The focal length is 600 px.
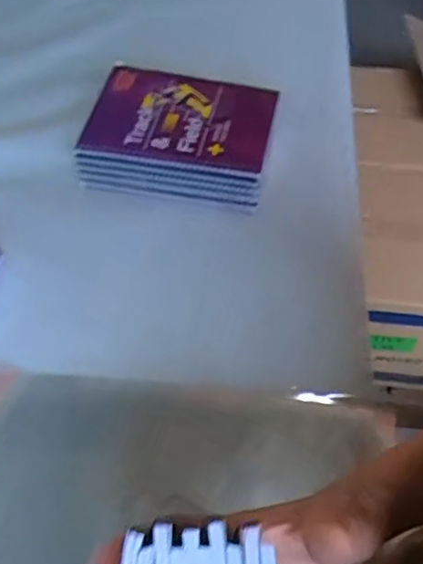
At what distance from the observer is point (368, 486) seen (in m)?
0.329

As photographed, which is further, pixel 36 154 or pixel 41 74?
pixel 41 74

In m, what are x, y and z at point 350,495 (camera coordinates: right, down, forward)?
(0.076, 0.116, 0.327)

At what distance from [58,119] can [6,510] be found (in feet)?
1.509

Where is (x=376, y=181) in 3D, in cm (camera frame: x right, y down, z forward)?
(32.8, -19.9, 120.4)

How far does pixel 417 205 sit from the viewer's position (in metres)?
1.182

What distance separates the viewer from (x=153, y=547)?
9.86 inches

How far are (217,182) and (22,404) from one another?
11.38 inches

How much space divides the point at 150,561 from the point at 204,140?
1.531ft

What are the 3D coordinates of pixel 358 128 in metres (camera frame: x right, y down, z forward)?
(0.310, -0.323, 1.283)

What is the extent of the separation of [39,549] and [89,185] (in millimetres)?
366

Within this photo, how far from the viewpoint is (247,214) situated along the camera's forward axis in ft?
2.129

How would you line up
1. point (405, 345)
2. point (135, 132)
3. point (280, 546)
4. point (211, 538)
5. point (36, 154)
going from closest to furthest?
point (211, 538) → point (280, 546) → point (135, 132) → point (36, 154) → point (405, 345)

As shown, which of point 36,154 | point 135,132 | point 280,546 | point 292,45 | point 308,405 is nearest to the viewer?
point 280,546

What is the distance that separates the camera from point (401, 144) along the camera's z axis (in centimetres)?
121.3

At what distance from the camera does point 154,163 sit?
2.067ft

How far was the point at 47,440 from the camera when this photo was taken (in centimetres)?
54.0

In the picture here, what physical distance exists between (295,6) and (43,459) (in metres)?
1.013

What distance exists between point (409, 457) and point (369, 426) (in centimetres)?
15.4

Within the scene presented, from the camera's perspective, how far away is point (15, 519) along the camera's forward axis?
1.663 feet

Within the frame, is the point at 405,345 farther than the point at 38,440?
Yes

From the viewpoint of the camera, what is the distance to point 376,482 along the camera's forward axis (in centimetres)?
33.3

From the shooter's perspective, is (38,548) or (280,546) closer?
(280,546)
